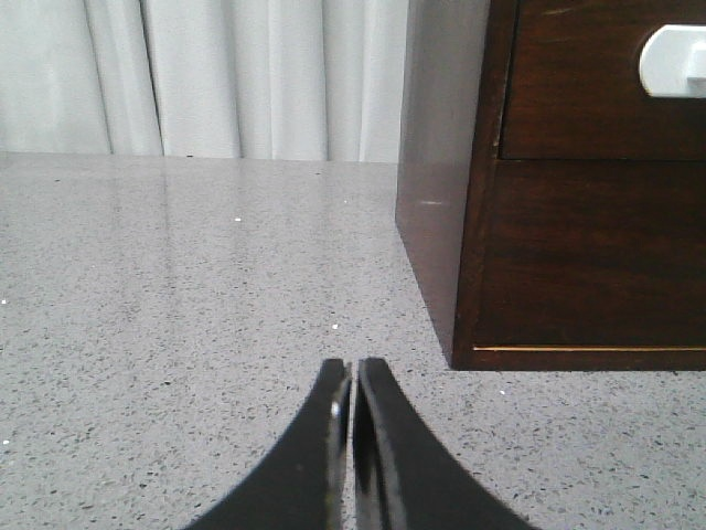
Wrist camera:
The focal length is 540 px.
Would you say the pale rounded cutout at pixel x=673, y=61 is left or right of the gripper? Right.
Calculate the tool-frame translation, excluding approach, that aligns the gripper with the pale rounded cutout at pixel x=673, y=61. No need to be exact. Right by 14cm, up by 6cm.
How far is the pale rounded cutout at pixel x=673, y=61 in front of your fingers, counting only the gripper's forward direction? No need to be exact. Around 15cm.
